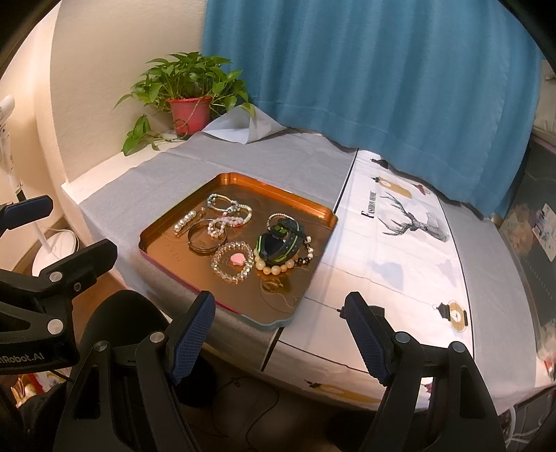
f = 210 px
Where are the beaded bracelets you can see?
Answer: The beaded bracelets are in the tray on the table.
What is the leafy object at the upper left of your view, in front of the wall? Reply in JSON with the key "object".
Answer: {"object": "potted plant"}
Work out how far the point at x=299, y=386 is from the camera's viewpoint.
Answer: 11.3 inches
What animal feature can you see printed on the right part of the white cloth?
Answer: A pair of branching antlers is printed there.
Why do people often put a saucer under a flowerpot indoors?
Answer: It catches the extra water that drains out, so the surface below stays dry.
How far from the camera would you say the white printed cloth at x=410, y=257 is?
Answer: 13.4 inches
Let me check the distance from the point at x=241, y=139 to the white printed cloth at x=410, y=257.
Answer: 22.3 inches
Work out whether the point at x=157, y=236 or the point at x=411, y=158 is the more distant one.
Answer: The point at x=411, y=158
